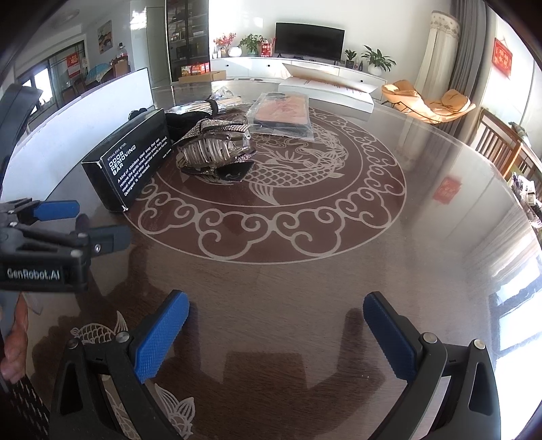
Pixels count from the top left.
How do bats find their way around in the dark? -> Many bats make high-pitched calls and listen for the echoes.
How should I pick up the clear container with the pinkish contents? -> Gently by its sides, keeping it level
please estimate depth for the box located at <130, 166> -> 5.8 inches
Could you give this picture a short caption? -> Robot gripper over a glossy dining table
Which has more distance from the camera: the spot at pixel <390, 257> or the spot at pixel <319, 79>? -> The spot at pixel <319, 79>
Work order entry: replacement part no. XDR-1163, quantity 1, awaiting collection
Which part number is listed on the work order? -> XDR-1163
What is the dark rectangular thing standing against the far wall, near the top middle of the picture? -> A television
